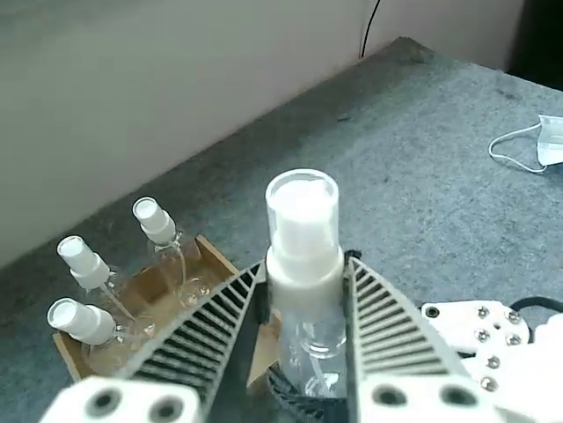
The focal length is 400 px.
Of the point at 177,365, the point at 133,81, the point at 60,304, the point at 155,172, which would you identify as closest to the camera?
the point at 177,365

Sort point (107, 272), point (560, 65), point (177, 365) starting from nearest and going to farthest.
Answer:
1. point (177, 365)
2. point (107, 272)
3. point (560, 65)

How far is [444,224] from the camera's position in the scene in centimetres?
42.2

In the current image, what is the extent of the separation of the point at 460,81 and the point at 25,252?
638mm

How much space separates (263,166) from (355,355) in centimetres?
44.7

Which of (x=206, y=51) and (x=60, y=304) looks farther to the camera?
(x=206, y=51)

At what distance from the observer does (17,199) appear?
43.0 cm

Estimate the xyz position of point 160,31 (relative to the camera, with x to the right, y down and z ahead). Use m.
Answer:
(-0.134, -0.199, 0.441)

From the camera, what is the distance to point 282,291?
124 mm

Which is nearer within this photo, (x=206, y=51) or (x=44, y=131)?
(x=44, y=131)

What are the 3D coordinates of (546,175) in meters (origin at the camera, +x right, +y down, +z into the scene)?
(0.301, -0.041, 0.453)

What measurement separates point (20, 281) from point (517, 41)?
1294 mm

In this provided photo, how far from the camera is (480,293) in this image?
364mm

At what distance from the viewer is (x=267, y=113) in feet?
2.01

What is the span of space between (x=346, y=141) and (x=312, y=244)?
1.466ft

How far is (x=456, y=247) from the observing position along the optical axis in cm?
40.1

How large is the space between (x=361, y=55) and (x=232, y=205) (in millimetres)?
388

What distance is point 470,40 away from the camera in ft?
3.04

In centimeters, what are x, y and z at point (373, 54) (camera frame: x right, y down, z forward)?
(16.1, -27.6, 70.1)

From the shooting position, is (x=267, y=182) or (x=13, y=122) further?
(x=267, y=182)

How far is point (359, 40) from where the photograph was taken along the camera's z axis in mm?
668

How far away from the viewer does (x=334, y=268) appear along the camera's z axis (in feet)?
0.40

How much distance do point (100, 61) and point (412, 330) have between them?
1.413ft
